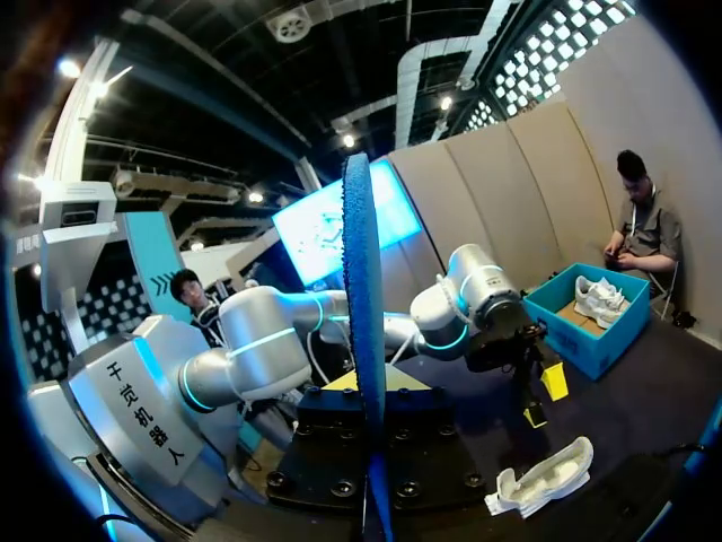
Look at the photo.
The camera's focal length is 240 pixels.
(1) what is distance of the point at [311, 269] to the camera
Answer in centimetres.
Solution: 185.4 centimetres
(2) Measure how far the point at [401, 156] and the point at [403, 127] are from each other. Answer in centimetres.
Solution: 430.6 centimetres
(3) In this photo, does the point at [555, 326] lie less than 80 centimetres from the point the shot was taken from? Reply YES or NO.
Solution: YES
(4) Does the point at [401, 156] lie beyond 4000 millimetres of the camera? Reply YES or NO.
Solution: NO
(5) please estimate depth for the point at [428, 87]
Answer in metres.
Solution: 4.321 metres
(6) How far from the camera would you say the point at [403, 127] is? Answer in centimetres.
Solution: 509.9 centimetres
